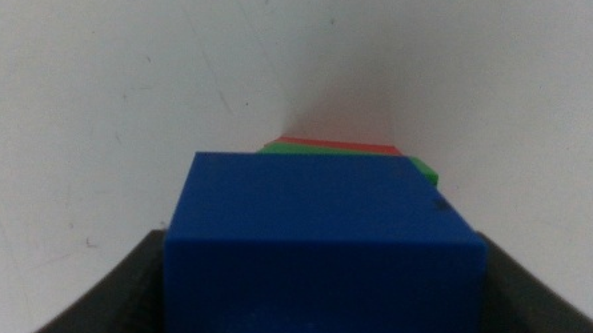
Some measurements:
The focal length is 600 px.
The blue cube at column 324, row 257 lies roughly 0.010 m from the fingertips.
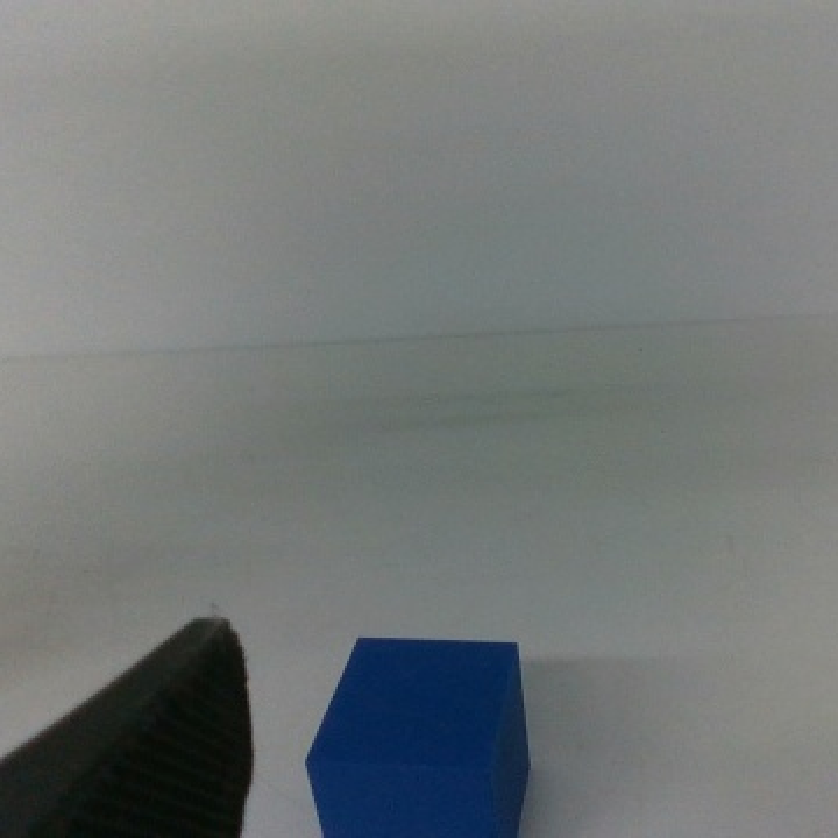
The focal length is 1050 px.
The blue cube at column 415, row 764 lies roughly 0.168 m from the fingertips.
